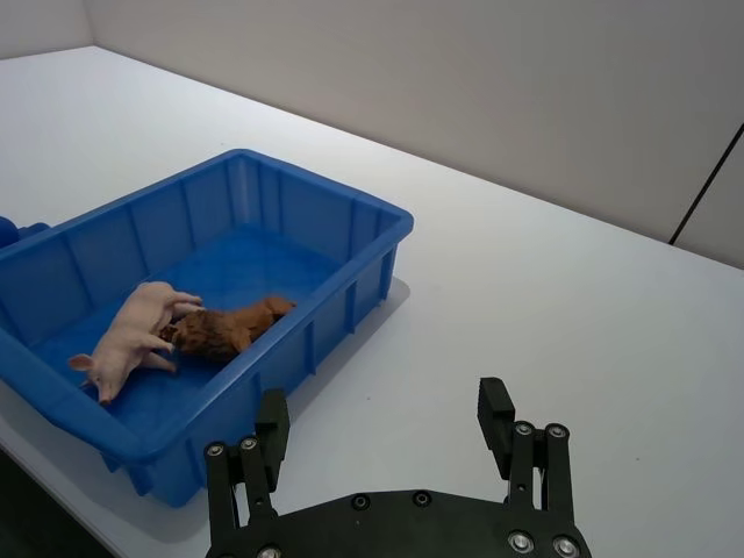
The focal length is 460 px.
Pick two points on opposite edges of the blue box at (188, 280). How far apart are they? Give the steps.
Physical size ≈ 18.0 cm
Edge pixels: (110, 204), (297, 385)
Size in pixels = √((297 − 110)² + (385 − 204)²) = 260 px
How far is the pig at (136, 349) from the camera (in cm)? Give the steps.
Physical size ≈ 8.2 cm
Edge pixels: (98, 390), (189, 294)
Size in pixels = √((189 − 98)² + (390 − 294)²) = 132 px
Distance from the camera = focal length × physical size ÷ size in pixels = 460 × 8.2 ÷ 132 = 28.6 cm
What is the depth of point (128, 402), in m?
0.279
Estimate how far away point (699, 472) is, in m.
0.282
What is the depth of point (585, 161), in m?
0.492
